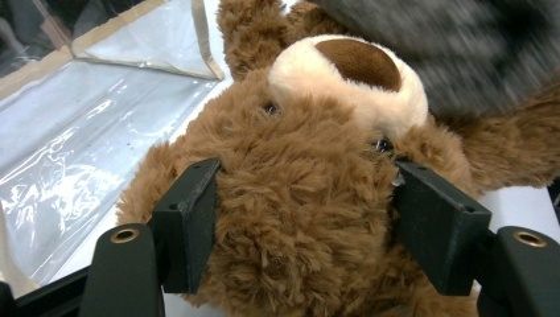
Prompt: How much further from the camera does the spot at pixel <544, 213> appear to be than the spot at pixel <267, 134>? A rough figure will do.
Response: 101 mm

